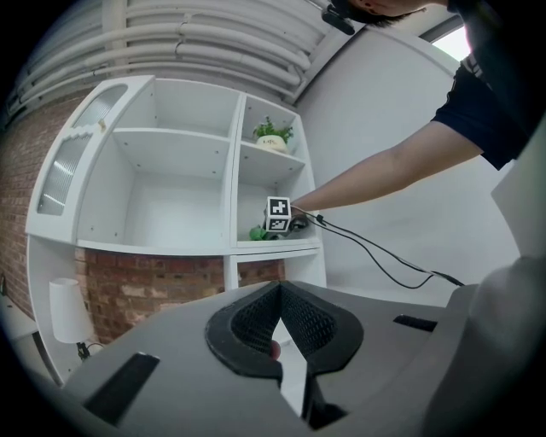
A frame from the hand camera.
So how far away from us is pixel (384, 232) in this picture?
50.1 cm
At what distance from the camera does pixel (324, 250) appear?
80.6 cm
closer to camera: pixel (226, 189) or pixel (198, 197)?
Pixel (226, 189)
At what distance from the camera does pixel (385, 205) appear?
50.3 cm
